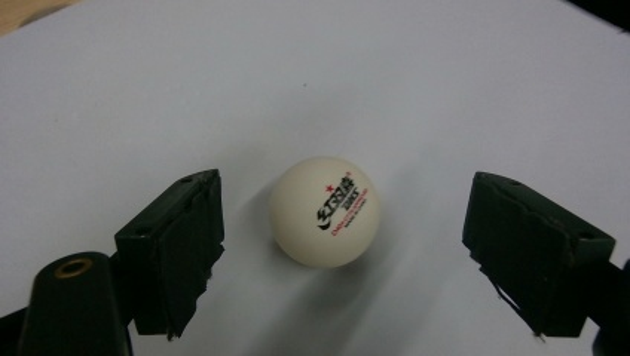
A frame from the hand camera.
width of the ping-pong ball	36 millimeters
depth of the ping-pong ball	99 millimeters
